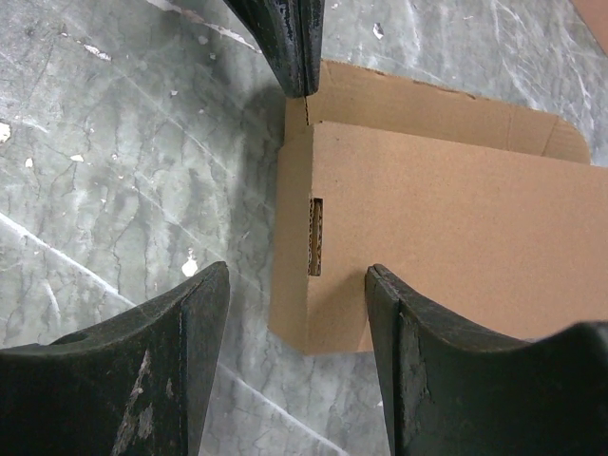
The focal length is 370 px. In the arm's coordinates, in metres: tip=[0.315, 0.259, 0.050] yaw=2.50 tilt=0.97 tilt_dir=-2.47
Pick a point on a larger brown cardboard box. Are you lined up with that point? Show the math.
Larger brown cardboard box: pixel (425, 194)
Where the gripper would land if lowered vertically: (303, 267)
Gap right in the image ~ 0.052 m
Gap up in the image ~ 0.030 m
Image right, in the arm's axes = (cos(yaw), sin(yaw)) = (cos(2.50), sin(2.50)) = (-0.801, 0.598)
Image up, in the arm's axes = (-sin(yaw), cos(yaw)) = (-0.598, -0.801)
Move = gap right * image right + gap up * image up = 0.052 * (-0.801, 0.598) + 0.030 * (-0.598, -0.801) = (-0.060, 0.007) m
New position = tip + move = (0.315, 0.259) + (-0.060, 0.007) = (0.255, 0.266) m
Length of the move = sqrt((-0.060)**2 + 0.007**2) = 0.060 m
Lined up (within 0.02 m)? 0.060 >= 0.02, so no
